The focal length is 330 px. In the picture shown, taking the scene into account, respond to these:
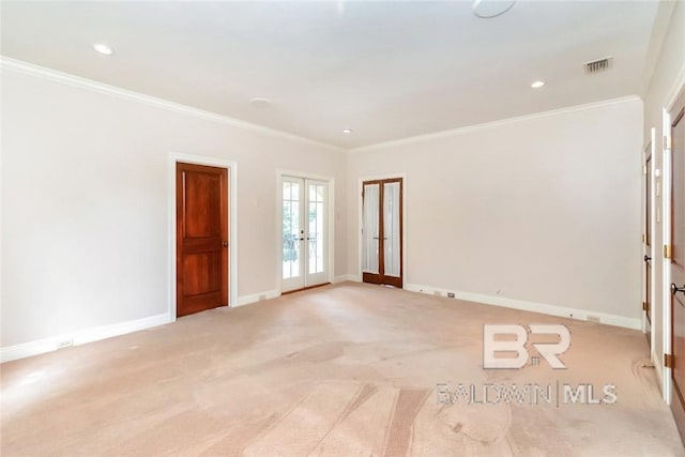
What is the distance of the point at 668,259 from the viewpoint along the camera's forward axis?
2.32 m

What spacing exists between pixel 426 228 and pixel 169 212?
13.1ft

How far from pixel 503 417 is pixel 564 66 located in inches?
123

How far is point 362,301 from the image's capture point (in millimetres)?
5160

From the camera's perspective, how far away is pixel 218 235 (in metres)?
4.73

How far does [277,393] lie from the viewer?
245 centimetres

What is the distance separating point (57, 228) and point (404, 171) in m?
4.91

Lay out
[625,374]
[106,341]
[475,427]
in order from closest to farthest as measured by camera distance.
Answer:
[475,427] → [625,374] → [106,341]

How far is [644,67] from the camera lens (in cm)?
309

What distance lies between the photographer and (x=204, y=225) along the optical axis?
14.9 ft

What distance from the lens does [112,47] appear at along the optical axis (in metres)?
2.76

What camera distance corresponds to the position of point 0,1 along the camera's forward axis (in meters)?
2.22

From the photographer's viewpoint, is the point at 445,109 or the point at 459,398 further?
the point at 445,109

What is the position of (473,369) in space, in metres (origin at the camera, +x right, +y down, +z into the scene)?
(1.14, 1.22, 2.81)

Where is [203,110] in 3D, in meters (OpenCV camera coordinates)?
(-1.86, -1.58, 4.37)

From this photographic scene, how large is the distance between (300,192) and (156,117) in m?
2.55

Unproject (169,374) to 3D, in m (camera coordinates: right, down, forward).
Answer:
(-1.46, 1.23, 2.75)

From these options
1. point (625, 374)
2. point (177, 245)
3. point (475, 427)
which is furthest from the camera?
point (177, 245)

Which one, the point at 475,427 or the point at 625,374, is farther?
the point at 625,374

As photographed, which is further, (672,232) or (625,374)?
(625,374)

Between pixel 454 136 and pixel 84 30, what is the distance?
187 inches

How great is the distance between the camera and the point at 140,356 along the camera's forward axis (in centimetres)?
309

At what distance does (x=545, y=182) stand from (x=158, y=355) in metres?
5.10
